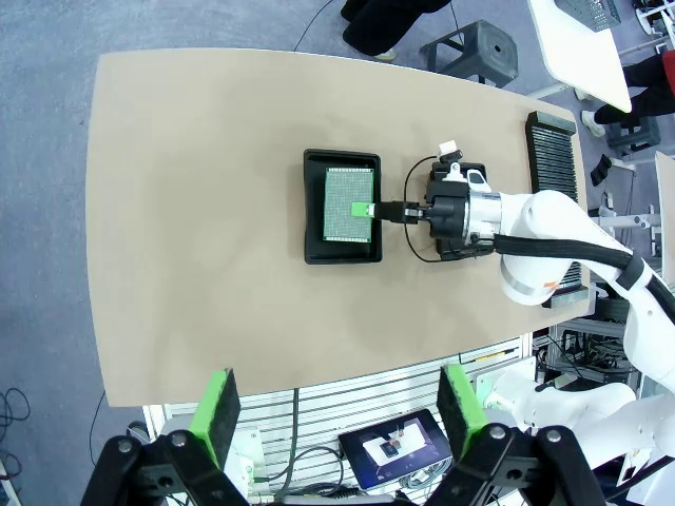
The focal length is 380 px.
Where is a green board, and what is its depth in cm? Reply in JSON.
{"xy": [350, 185], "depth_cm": 60.8}
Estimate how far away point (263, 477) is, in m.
0.722
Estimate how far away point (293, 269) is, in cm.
63.1
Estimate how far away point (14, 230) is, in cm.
110.2
